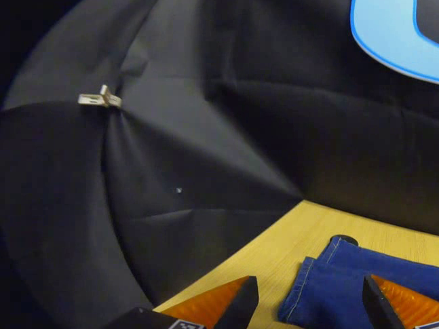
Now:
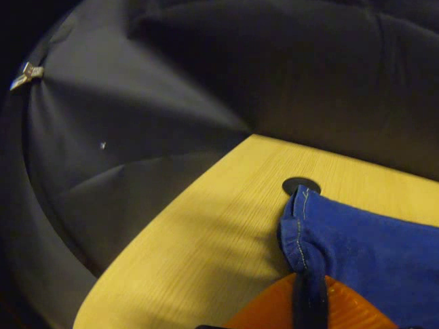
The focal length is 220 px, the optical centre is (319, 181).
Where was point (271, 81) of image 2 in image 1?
[323, 160]
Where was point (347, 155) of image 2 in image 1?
[376, 219]
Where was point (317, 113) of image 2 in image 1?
[355, 186]
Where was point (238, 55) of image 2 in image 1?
[300, 139]
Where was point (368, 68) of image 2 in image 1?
[390, 153]
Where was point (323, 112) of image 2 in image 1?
[359, 185]
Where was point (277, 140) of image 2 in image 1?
[324, 206]
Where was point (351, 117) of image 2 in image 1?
[379, 189]
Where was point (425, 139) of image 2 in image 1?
[437, 205]
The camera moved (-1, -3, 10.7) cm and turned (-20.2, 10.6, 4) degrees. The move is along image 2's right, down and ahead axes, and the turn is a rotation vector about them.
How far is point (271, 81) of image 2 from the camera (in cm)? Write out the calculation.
In image 1: (323, 160)
Lens distortion: too large to triangulate
Depth ≈ 27.0 cm
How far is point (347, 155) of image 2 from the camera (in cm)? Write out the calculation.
In image 1: (376, 219)
Lens distortion: too large to triangulate
Depth ≈ 37.2 cm
